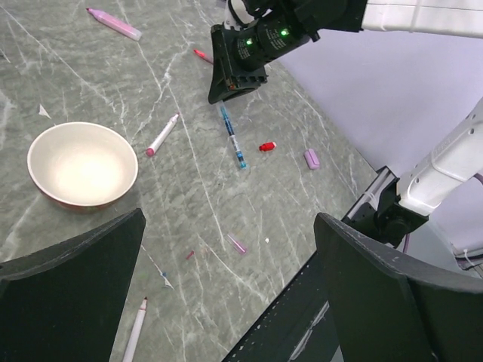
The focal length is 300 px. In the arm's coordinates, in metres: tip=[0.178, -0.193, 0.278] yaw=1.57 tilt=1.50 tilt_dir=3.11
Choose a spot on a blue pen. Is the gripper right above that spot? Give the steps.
Blue pen: at (233, 139)
Spot straight below the gripper: (128, 313)
Gap right in the picture ≈ 0.119 m
Gap up in the picture ≈ 0.315 m
Picture right, in the arm's axes = (cos(yaw), sin(yaw)) = (cos(1.57), sin(1.57)) = (0.001, 1.000)
Picture up, in the arm's axes = (-sin(yaw), cos(yaw)) = (-1.000, 0.001)
Move = gap right × picture right + gap up × picture up = 0.119 × (0.001, 1.000) + 0.315 × (-1.000, 0.001) = (-0.315, 0.119) m
Target = tip + move = (0.178, -0.193) + (-0.315, 0.119) = (-0.137, -0.074) m
Length of the move = √((-0.315)² + 0.119²) = 0.337 m
Lined up (within 0.02 m)? 0.337 ≥ 0.02, so no
